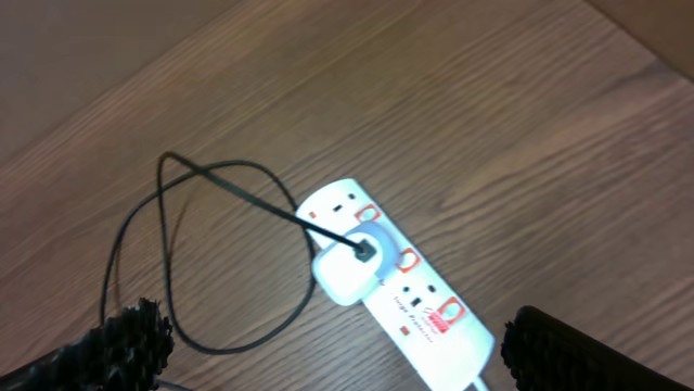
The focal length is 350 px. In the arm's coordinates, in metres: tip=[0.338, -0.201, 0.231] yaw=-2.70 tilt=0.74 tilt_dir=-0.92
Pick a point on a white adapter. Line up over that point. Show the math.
White adapter: pixel (420, 311)
Spot straight below the gripper: (391, 307)
Offset right in the image ≈ 0.024 m
Offset up in the image ≈ -0.003 m
Image right, in the arm's axes = (cos(yaw), sin(yaw)) = (cos(-2.70), sin(-2.70)) = (-0.904, -0.427)
Image up, in the arm's axes = (-sin(yaw), cos(yaw)) = (0.427, -0.904)
Move = offset right × image right + offset up × image up = 0.024 × (-0.904, -0.427) + (-0.003) × (0.427, -0.904) = (-0.023, -0.008) m
Target = tip + move = (0.338, -0.201) + (-0.023, -0.008) = (0.315, -0.209) m
Distance to move = √((-0.023)² + (-0.008)²) = 0.024 m
Lined up before the move (within 0.02 m)? 0.024 ≥ 0.02, so no
